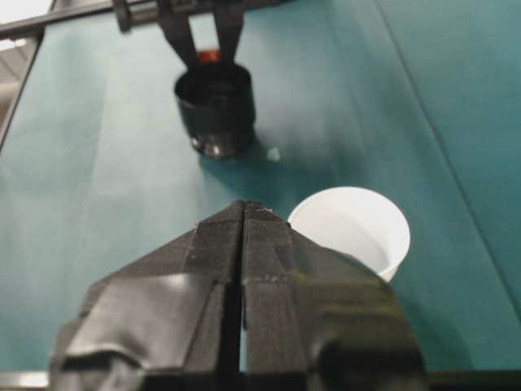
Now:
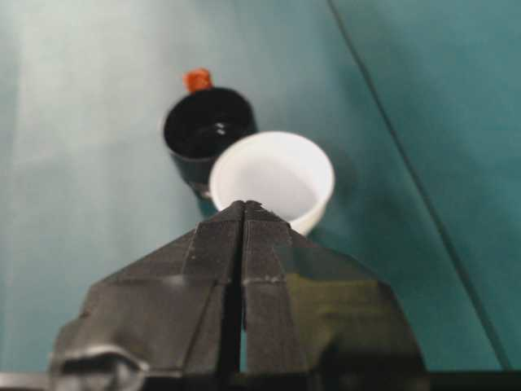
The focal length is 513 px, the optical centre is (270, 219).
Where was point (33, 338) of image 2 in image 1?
hidden
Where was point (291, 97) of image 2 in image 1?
[364, 157]
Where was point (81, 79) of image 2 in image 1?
[161, 122]
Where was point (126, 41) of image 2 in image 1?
hidden
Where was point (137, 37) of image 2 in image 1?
hidden
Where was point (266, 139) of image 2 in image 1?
[343, 194]
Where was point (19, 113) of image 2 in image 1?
[98, 148]
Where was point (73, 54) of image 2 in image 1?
[155, 98]
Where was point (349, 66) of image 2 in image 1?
[424, 133]
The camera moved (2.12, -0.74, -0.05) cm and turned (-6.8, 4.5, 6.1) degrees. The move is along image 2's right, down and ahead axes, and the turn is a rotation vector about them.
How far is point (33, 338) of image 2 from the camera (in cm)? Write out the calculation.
Match in image 1: hidden, so can't triangulate
Estimated depth ≈ 38.1 cm
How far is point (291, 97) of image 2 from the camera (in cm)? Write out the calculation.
Match in image 1: (364, 157)
Lens distortion: small
Without the rotation = (364, 157) rotated by (6.8, -4.5, -6.1) degrees = (314, 87)
Parallax in x = 314 − 291 = 23 px
Pixels from centre = 314 − 270 = 44 px
Depth = (focal length × move right − pixels from centre × move ahead) / parallax = (513 × 2.12 − 44 × (-0.05)) / 23 = (1087.56 − (-2.2)) / 23 = 1089.76 / 23 = 47.4 cm
